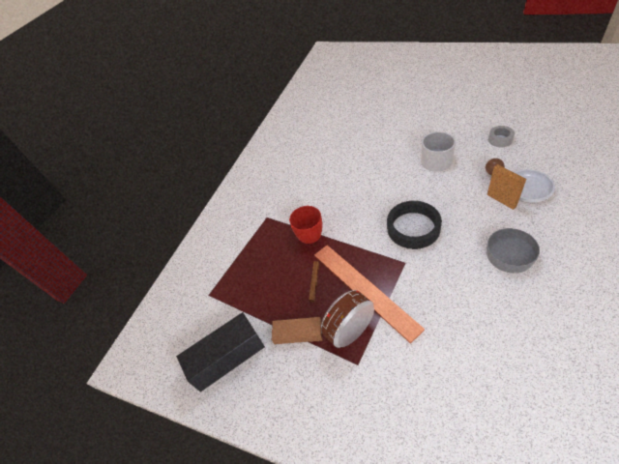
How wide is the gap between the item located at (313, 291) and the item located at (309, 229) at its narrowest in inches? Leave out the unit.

2

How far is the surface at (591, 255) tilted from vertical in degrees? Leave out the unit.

90

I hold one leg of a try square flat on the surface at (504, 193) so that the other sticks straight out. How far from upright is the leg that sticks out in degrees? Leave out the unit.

90

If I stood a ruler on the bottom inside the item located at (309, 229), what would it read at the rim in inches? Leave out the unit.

2

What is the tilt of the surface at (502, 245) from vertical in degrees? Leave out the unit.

90

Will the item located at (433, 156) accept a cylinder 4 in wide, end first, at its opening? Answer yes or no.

No

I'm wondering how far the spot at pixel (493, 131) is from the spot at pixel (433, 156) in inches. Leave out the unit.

6

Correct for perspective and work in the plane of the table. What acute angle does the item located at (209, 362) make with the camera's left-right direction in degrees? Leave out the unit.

34

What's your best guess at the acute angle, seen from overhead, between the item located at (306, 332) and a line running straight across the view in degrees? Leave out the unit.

1

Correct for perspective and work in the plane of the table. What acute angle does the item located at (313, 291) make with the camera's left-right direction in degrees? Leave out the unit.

83

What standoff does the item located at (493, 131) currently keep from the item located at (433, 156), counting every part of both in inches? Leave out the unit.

4

